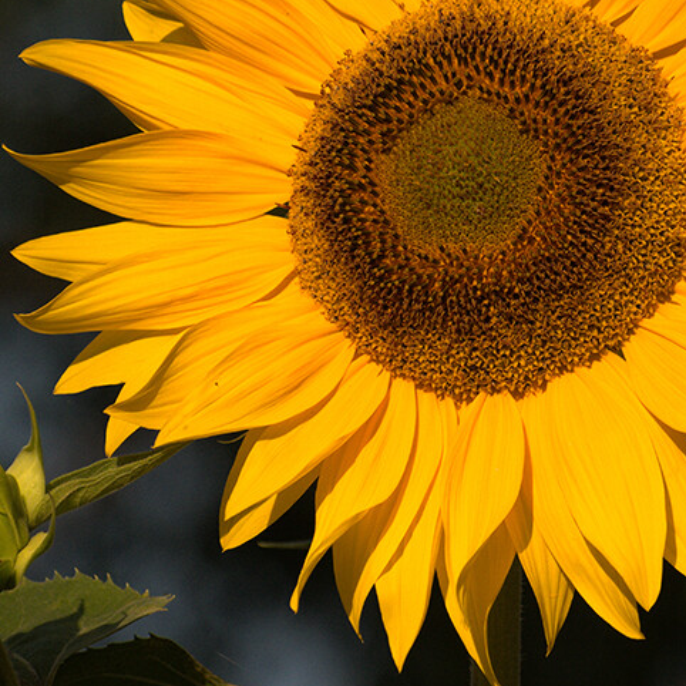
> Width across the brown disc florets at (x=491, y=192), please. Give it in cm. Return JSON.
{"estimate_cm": 7.1}
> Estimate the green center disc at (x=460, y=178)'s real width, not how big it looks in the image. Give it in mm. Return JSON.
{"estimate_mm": 29}
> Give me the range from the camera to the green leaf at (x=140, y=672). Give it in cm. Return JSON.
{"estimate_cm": 35.4}
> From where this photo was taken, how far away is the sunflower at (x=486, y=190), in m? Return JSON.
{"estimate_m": 0.350}
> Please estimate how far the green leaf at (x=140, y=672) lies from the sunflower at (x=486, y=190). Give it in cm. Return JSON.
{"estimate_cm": 10.4}
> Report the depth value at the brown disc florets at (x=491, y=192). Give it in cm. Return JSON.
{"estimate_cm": 34.9}
